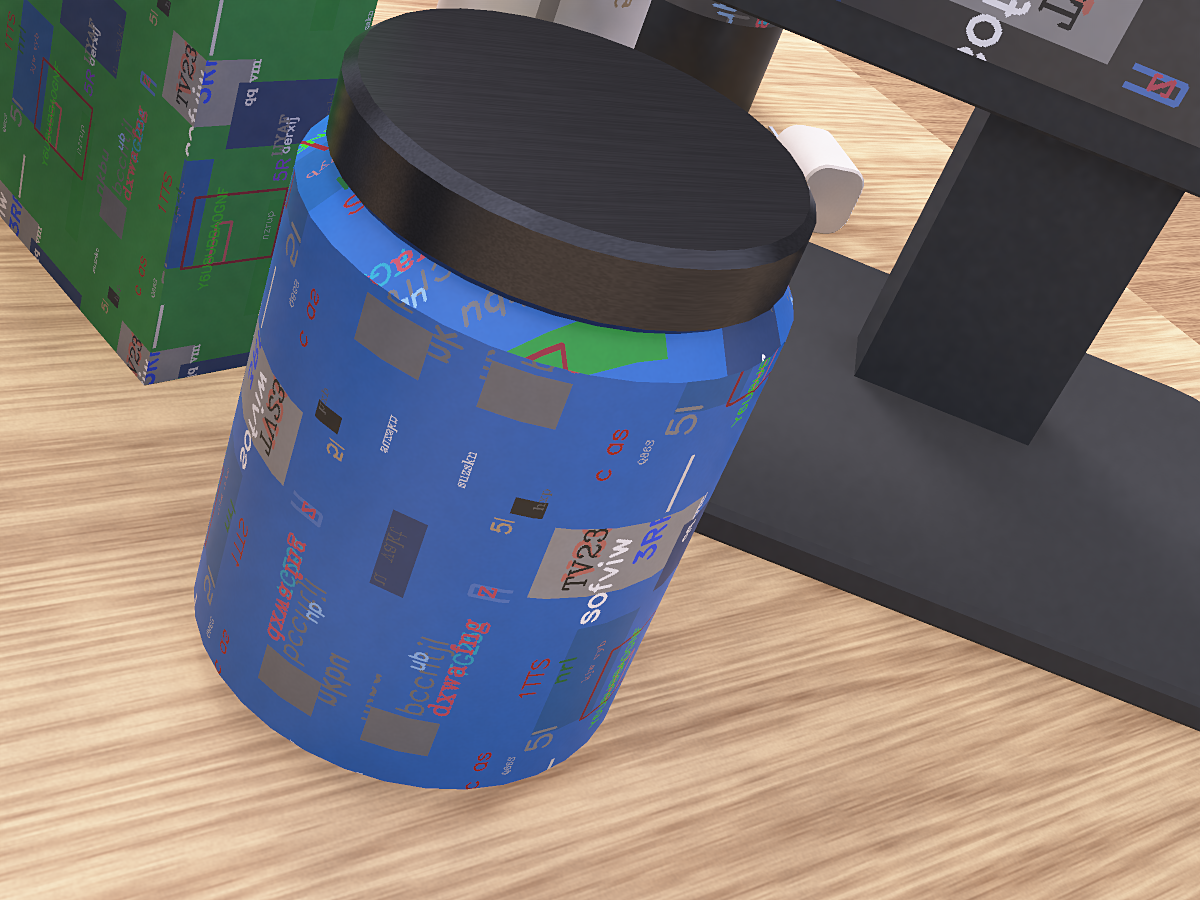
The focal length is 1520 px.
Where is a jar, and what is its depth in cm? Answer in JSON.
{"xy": [489, 392], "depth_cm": 22.3}
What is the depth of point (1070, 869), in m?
0.321
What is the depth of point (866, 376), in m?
0.441
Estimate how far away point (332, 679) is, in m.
0.261
